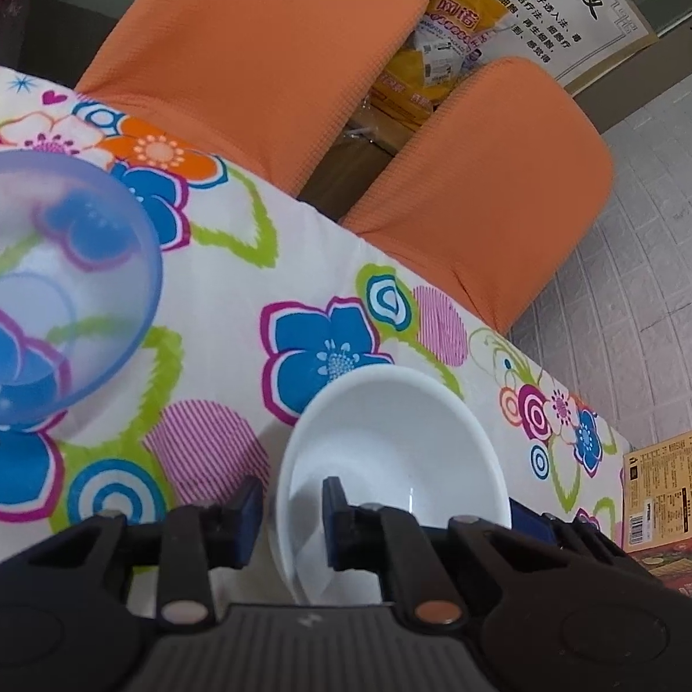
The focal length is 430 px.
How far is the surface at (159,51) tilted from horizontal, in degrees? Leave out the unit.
77
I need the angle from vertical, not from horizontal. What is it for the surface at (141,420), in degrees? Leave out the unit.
90
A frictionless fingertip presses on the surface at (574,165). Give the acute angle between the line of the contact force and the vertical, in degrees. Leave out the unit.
66
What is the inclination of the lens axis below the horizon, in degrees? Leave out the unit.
45
